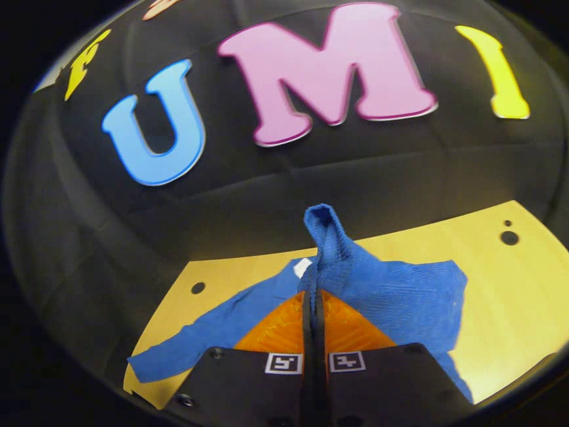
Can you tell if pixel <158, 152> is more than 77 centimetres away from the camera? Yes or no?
no
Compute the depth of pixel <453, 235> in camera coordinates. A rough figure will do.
39 centimetres
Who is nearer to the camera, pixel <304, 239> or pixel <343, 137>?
pixel <343, 137>
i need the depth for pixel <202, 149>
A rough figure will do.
43 centimetres
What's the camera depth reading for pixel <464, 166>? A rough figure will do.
34 centimetres
